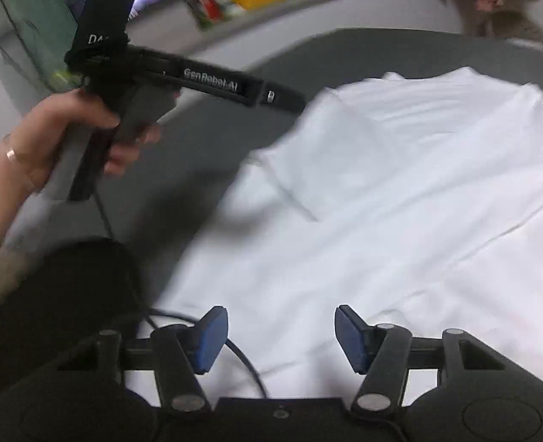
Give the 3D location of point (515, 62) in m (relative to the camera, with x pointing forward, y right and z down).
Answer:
(0.416, 0.463, -0.315)

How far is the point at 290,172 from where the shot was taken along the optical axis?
37.6cm

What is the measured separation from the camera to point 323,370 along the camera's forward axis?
19.5 centimetres

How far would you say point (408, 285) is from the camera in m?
0.22

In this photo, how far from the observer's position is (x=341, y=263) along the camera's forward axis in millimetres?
255

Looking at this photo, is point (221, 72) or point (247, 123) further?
point (247, 123)

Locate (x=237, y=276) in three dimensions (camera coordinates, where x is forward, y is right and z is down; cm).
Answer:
(28.6, -3.1, 5.1)

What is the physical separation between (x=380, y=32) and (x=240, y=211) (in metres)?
0.72

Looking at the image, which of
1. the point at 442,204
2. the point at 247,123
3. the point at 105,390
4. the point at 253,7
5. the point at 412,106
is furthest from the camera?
the point at 253,7

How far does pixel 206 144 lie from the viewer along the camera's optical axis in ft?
1.72

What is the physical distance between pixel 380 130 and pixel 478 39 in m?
0.49

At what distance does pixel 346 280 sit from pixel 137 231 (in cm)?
29.2

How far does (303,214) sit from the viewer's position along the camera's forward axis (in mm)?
315

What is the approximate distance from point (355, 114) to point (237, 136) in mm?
193

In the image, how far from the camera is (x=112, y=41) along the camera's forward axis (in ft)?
0.60

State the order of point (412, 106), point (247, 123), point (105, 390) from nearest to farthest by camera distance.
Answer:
point (105, 390), point (412, 106), point (247, 123)

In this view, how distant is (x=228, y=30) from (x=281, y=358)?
788 millimetres

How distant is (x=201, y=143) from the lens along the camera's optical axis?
1.758 ft

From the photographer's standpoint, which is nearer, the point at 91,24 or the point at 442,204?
the point at 91,24

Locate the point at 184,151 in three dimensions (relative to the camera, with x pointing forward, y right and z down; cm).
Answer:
(53.9, -15.4, -12.4)

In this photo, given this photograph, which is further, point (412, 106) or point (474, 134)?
point (412, 106)

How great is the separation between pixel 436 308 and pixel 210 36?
0.78 m

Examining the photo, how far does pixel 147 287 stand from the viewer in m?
0.32
